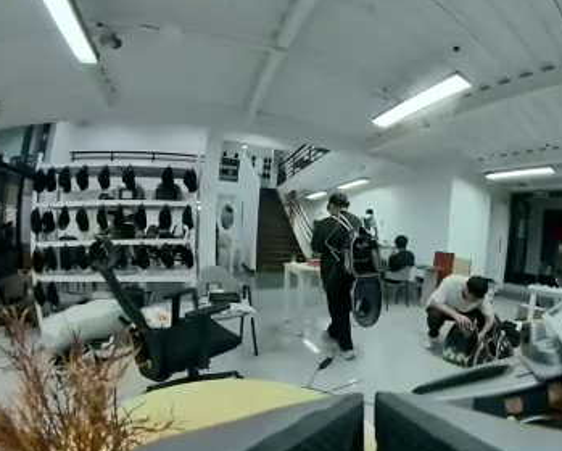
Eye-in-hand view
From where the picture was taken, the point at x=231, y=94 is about 315 cm away.
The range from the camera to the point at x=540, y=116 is 180 cm.
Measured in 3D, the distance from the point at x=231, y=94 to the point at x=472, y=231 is 443 cm.
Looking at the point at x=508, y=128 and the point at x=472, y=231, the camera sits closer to the point at x=508, y=128.
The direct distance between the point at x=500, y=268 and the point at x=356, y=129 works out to 392 cm.
